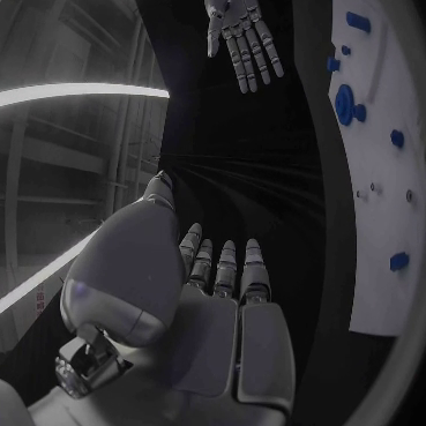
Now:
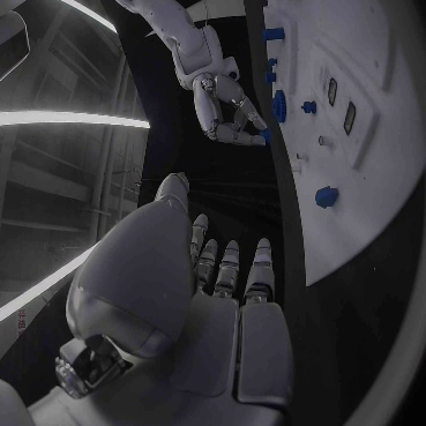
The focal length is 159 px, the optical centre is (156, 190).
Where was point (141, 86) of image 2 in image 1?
[160, 52]
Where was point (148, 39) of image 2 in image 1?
[168, 2]
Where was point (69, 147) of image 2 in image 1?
[84, 118]
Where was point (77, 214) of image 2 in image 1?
[94, 186]
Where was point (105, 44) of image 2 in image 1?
[119, 9]
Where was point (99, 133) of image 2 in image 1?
[115, 103]
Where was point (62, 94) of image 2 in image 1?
[75, 64]
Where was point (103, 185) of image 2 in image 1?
[120, 157]
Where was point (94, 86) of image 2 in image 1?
[108, 54]
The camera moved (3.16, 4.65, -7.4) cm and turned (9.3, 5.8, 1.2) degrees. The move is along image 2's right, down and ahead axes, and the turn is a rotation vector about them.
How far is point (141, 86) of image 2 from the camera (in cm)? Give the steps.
In image 1: (160, 52)
Lens distortion: too large to triangulate
Estimated depth ~ 142.5 cm
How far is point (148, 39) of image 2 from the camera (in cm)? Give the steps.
In image 1: (168, 2)
Lens distortion: too large to triangulate
Estimated depth ~ 112.1 cm
